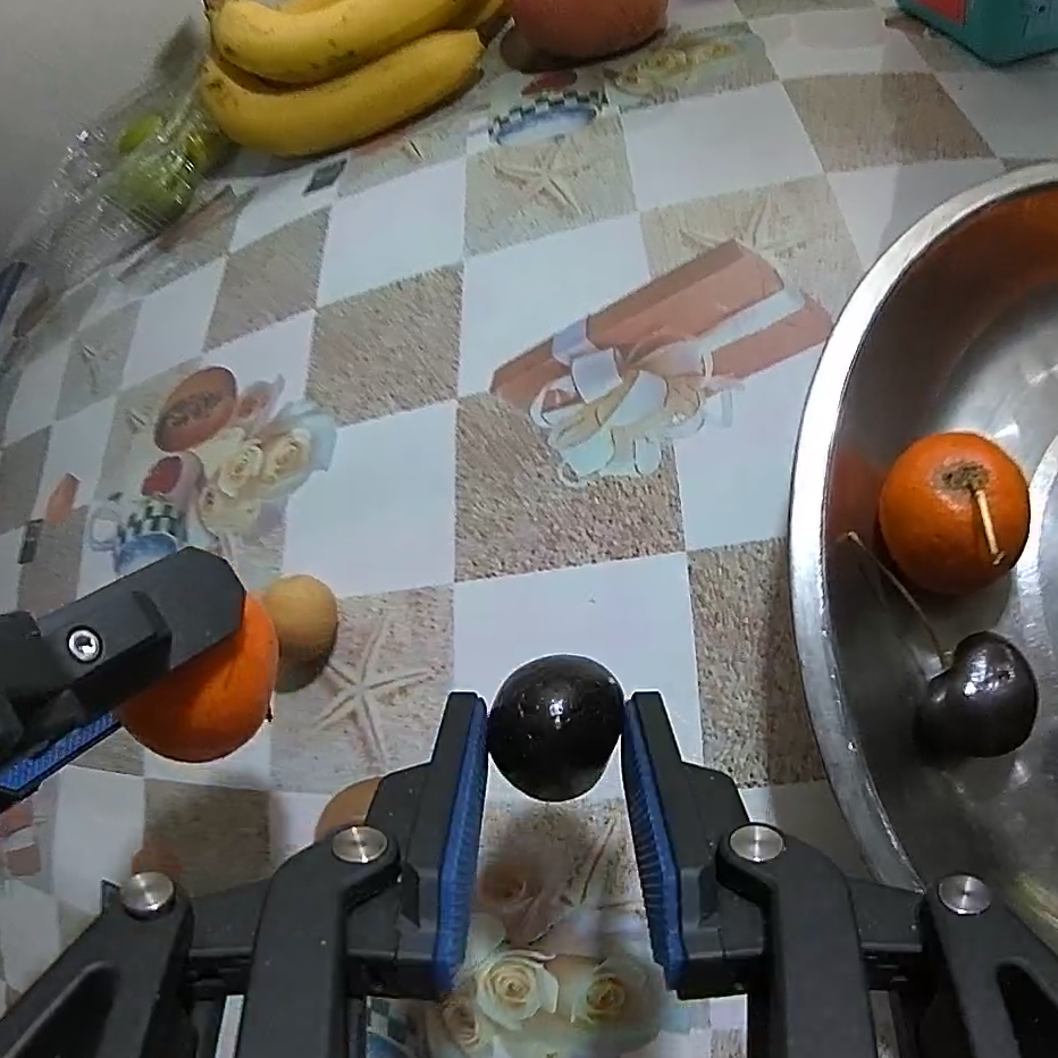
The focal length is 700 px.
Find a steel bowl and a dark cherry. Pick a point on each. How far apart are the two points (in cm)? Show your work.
Steel bowl: at (822, 481), depth ~ 13.9 cm
Dark cherry: at (555, 741), depth ~ 11.6 cm
Gap in the image plane ~ 7.4 cm
Depth gap = 13.9 - 11.6 = 2.3 cm
Distance = sqrt(gap in the image plane**2 + depth gap**2) = sqrt(7.4**2 + 2.3**2) = 7.7 cm
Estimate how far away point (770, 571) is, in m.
0.17
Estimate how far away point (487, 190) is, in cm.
25.2
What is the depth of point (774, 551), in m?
0.17
